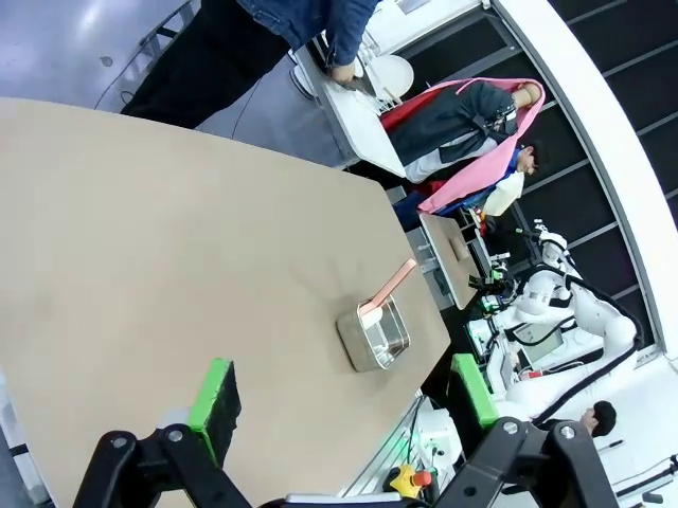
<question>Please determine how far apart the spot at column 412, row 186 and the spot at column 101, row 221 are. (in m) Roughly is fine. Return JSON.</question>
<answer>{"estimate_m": 2.2}</answer>
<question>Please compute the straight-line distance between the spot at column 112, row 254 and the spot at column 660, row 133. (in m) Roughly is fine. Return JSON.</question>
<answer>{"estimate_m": 5.2}</answer>
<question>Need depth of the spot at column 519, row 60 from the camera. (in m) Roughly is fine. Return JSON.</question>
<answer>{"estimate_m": 4.1}</answer>
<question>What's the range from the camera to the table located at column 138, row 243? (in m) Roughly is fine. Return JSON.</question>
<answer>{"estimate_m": 0.4}</answer>
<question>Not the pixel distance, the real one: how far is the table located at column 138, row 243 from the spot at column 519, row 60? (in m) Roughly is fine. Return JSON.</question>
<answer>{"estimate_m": 5.1}</answer>
